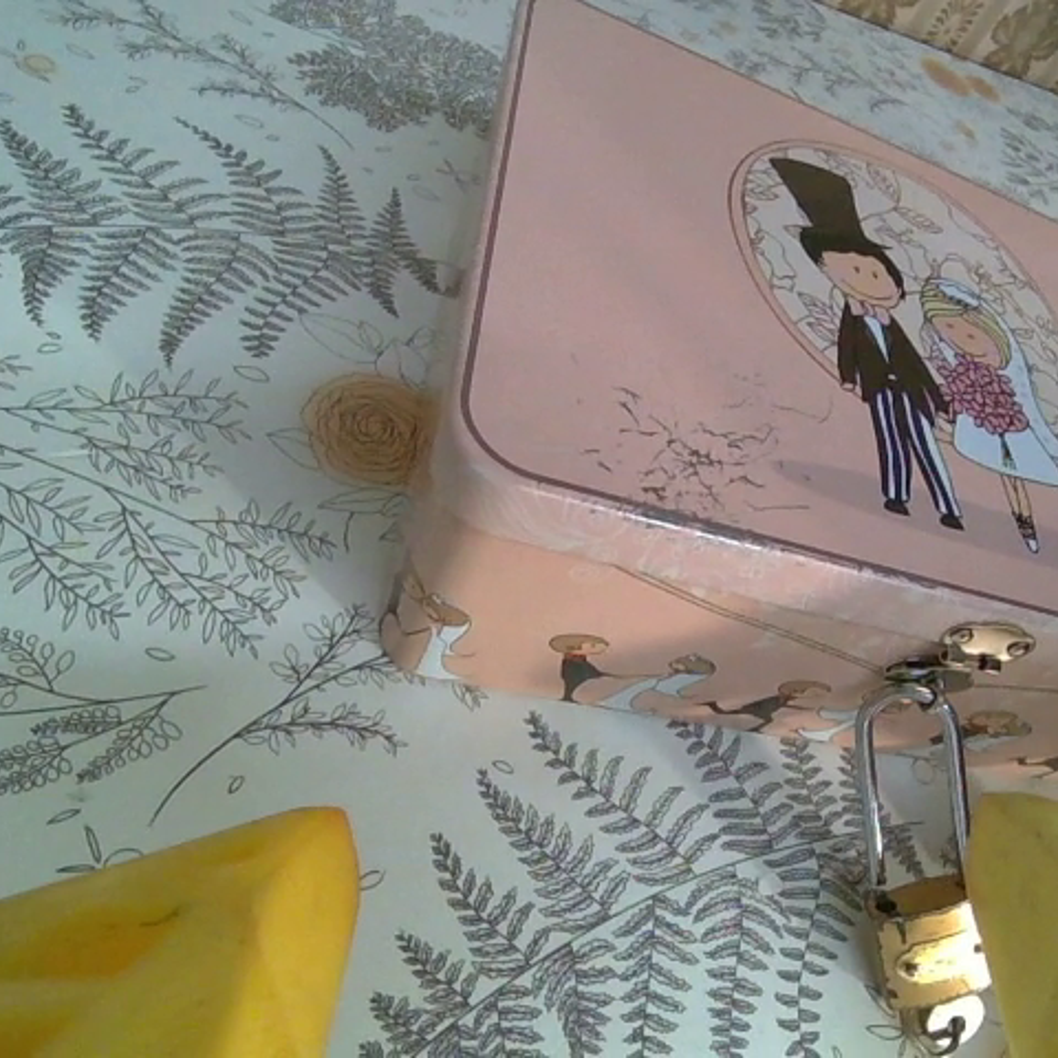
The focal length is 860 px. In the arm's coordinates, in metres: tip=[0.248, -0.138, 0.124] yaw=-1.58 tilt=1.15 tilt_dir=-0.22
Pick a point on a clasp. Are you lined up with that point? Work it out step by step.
Clasp: at (988, 646)
Going straight down, the gripper lands at: (437, 1000)
Gap right in the picture: about 0.095 m
Gap up in the picture: about 0.064 m
Picture right, in the arm's axes = (cos(yaw), sin(yaw)) = (cos(-1.58), sin(-1.58)) = (-0.009, -1.000)
Picture up, in the arm's axes = (-sin(yaw), cos(yaw)) = (1.000, -0.009)
Move = gap right * picture right + gap up * picture up = 0.095 * (-0.009, -1.000) + 0.064 * (1.000, -0.009) = (0.063, -0.096) m
Target = tip + move = (0.248, -0.138) + (0.063, -0.096) = (0.311, -0.234) m
Distance to move = sqrt(0.063^2 + (-0.096)^2) = 0.115 m
Lined up (within 0.02 m)? 0.115 >= 0.02, so no
